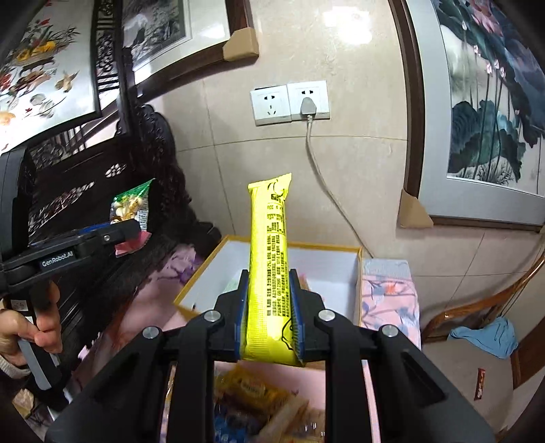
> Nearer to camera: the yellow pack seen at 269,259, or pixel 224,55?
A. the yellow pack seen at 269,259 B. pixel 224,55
A.
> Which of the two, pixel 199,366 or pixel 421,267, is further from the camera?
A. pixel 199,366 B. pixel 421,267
B.
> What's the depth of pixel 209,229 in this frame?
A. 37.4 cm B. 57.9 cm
B.
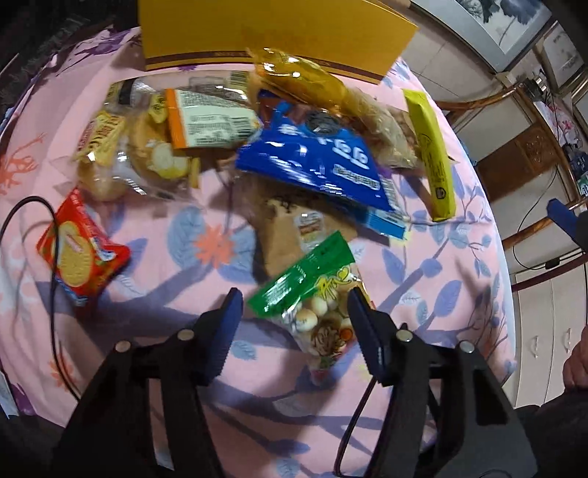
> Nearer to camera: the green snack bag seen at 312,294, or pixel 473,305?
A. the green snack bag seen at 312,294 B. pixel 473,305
A.
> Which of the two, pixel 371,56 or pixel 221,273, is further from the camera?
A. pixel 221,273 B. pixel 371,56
B.
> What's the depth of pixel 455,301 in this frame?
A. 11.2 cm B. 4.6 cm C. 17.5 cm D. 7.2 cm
C.
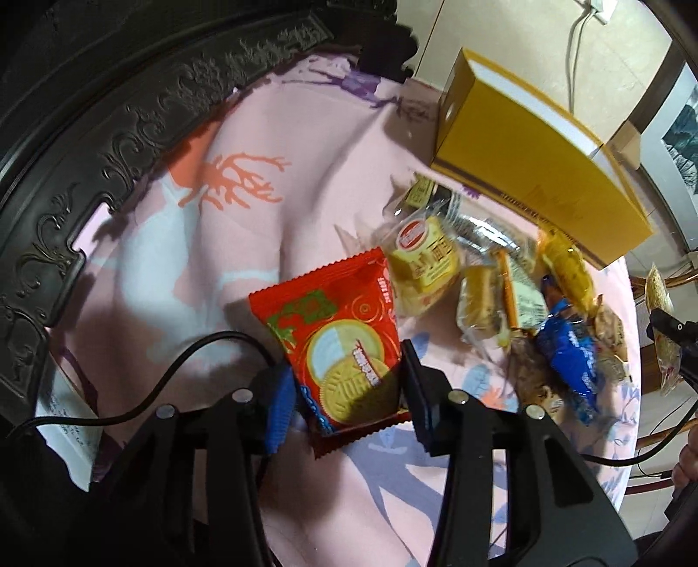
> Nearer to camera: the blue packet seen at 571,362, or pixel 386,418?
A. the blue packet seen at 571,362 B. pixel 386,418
B.
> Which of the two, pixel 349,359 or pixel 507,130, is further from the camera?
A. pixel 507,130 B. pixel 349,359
A.
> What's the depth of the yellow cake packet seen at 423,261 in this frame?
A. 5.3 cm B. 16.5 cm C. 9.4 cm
B.
